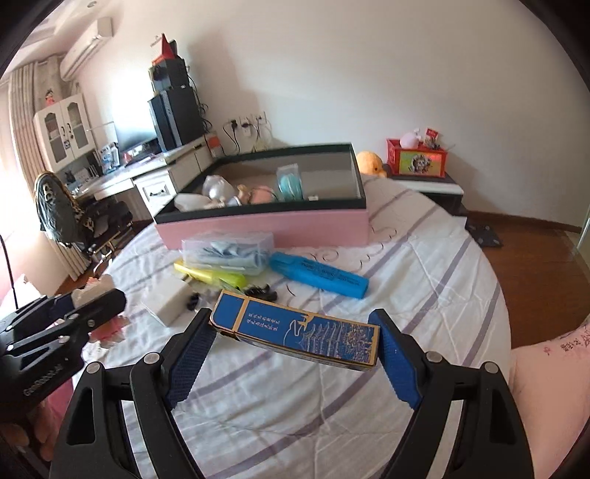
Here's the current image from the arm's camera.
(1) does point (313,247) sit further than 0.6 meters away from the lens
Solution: no
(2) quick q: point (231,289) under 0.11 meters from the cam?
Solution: no
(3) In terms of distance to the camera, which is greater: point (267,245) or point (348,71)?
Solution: point (348,71)
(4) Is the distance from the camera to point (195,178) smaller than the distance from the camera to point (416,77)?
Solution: yes
